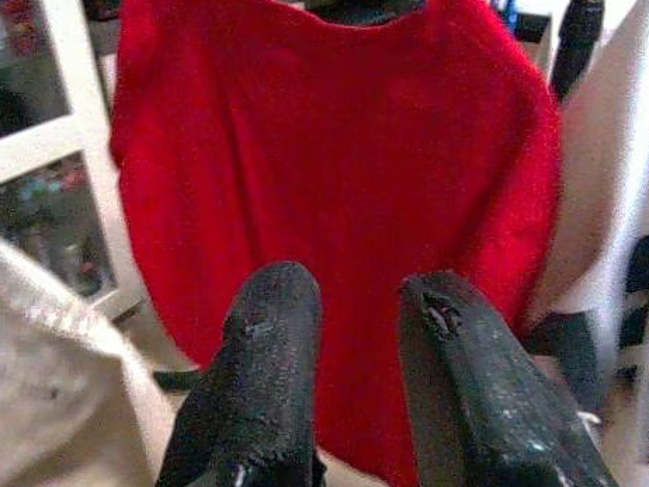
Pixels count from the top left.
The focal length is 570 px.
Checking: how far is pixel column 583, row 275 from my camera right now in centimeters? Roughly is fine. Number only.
24
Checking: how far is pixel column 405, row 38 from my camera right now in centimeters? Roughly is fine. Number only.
25
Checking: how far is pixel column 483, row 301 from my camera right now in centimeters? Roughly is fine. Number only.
8
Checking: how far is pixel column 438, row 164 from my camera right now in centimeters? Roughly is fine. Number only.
27
